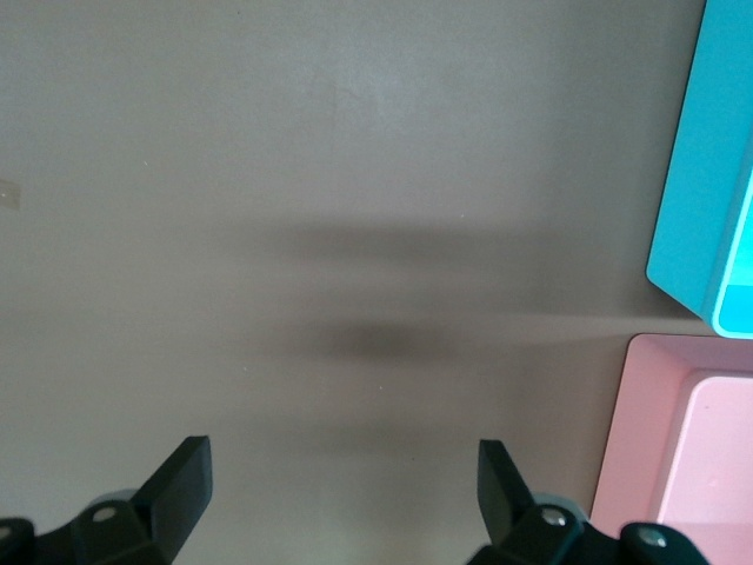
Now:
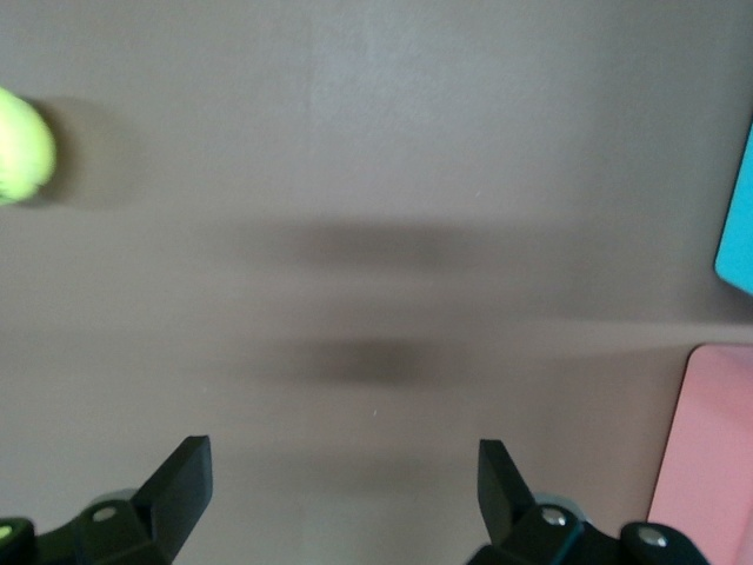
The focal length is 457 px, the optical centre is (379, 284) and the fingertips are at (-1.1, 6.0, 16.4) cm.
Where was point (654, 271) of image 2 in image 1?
[600, 274]
